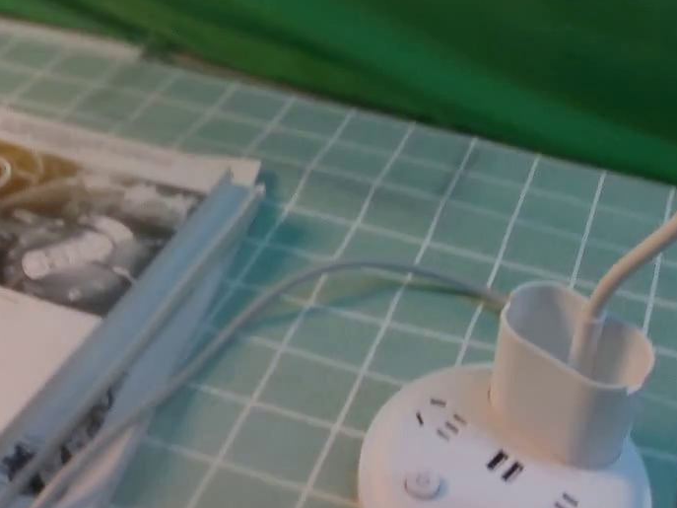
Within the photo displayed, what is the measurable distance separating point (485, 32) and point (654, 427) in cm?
30.2

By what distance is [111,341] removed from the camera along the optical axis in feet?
1.475

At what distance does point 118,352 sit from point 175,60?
0.995 ft

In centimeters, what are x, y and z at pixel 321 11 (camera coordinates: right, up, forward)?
(-1.1, 17.4, 64.9)

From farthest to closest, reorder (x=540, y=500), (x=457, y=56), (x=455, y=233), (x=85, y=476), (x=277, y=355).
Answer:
1. (x=457, y=56)
2. (x=455, y=233)
3. (x=277, y=355)
4. (x=85, y=476)
5. (x=540, y=500)

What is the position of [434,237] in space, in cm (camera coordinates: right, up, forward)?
(6.1, 1.1, 56.8)

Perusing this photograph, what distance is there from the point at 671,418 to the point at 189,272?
0.894 feet

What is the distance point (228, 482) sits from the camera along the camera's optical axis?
1.432ft

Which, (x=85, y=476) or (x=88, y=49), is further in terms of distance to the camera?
(x=88, y=49)

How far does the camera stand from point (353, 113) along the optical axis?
67.2 centimetres

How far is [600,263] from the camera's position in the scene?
1.796 ft

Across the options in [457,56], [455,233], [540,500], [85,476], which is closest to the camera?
[540,500]

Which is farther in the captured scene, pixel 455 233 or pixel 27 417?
pixel 455 233

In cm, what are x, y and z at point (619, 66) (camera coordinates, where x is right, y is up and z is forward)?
(18.8, 12.6, 58.8)

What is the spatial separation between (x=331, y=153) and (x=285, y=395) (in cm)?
21.7

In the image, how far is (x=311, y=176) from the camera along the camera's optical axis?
0.616m

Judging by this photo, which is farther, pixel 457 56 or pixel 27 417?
pixel 457 56

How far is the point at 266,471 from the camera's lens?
440mm

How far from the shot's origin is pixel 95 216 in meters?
0.485

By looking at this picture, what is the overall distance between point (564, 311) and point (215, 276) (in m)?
0.219

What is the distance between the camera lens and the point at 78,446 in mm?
432

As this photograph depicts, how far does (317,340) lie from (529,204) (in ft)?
0.604

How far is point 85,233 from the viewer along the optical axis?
0.475 meters
